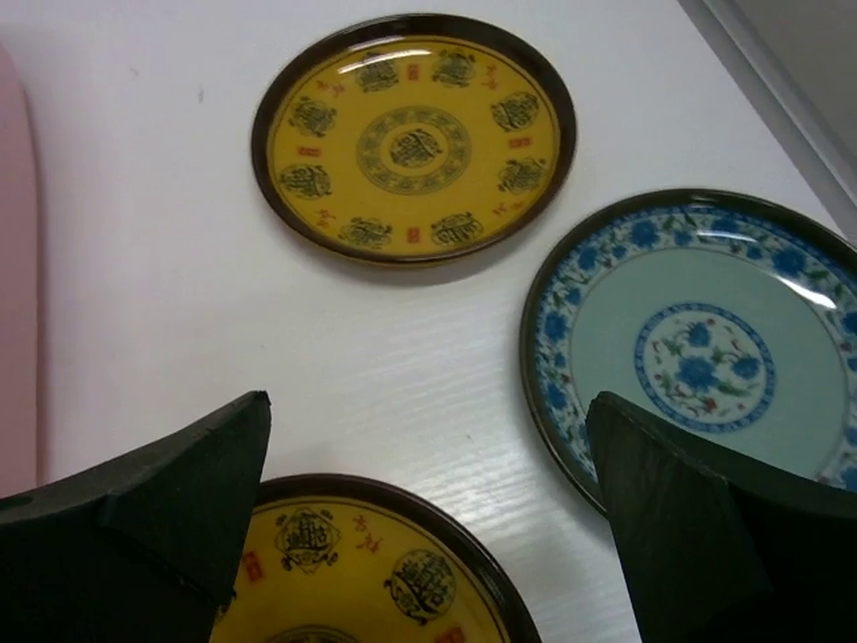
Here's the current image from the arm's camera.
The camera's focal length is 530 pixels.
Should a rope on the blue-flowered plate at pixel (x=700, y=304) be pulled rightwards to centre it in the frame?
No
If this photo were printed and then turned round through a full circle, which side would the blue-flowered plate at pixel (x=700, y=304) be on, left or right?
Right
